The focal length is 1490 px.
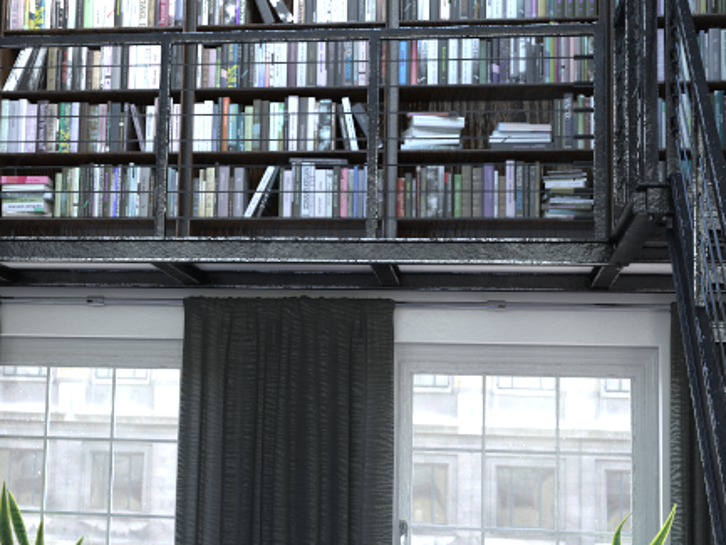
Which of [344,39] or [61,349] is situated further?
[61,349]

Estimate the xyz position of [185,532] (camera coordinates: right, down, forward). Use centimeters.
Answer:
(-78, 114, 649)

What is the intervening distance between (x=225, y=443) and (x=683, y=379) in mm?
1954

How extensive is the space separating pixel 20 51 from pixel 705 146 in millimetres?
4052

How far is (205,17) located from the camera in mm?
6595

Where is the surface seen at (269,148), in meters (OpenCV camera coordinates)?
(-0.41, -0.54, 6.50)

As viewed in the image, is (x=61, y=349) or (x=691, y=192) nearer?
(x=691, y=192)

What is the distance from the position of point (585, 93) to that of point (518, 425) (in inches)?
58.2

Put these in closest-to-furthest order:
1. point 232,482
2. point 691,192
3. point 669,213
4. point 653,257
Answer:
point 691,192 < point 669,213 < point 653,257 < point 232,482

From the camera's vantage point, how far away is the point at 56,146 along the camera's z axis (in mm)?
6580

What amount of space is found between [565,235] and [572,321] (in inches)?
14.7

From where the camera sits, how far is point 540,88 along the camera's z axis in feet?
21.2

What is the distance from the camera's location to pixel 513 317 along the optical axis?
6582 millimetres

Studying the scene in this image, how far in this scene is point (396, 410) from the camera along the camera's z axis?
6.70 m

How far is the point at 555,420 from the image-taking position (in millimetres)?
6639

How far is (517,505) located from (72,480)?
2.02 meters

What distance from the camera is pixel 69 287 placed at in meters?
6.76

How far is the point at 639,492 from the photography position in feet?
21.5

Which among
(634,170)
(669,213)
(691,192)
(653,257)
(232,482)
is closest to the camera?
(691,192)

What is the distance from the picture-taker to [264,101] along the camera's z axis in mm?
6528

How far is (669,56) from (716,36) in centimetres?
194

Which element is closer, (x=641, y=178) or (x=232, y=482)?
(x=641, y=178)

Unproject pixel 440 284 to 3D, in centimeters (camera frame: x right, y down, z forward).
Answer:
(33, 5, 657)
